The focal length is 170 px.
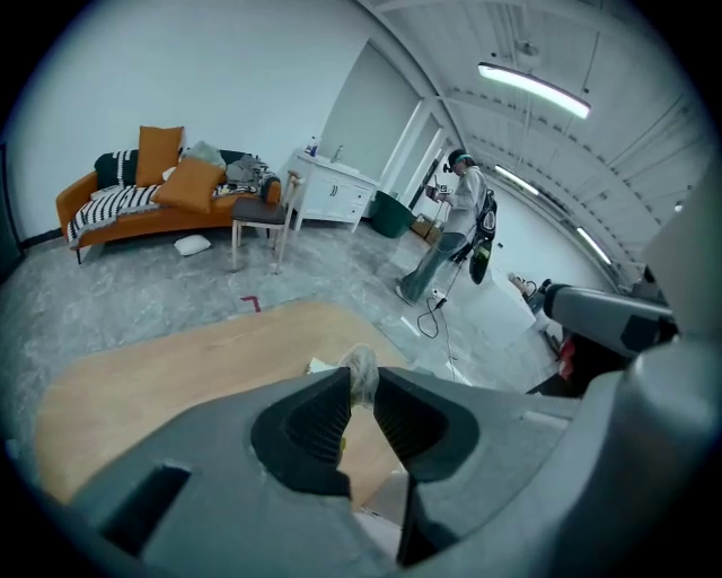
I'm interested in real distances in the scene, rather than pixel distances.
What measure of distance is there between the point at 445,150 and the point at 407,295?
430.5 cm

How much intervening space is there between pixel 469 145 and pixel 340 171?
3862 millimetres

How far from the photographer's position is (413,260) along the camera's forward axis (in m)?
2.63

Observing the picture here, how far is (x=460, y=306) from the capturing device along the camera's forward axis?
2.10m

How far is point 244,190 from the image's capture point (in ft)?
3.75

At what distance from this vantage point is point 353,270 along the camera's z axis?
5.431 feet

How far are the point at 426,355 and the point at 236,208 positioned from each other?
1647mm

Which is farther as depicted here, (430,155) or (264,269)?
(430,155)

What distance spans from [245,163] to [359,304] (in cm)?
166.5

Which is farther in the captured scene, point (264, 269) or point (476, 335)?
point (476, 335)

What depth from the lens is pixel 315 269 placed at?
1.42 metres

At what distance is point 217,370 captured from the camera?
0.27 metres

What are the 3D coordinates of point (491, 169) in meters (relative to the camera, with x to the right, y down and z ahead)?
(3.877, -3.297, 3.719)

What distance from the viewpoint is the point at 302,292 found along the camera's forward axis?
1.16 meters

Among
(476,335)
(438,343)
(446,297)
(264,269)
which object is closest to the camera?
(264,269)

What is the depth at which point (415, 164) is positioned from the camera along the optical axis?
315.1cm

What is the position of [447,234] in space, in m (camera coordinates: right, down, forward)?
(0.761, -0.413, 1.354)

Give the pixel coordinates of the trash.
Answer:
(361, 369)
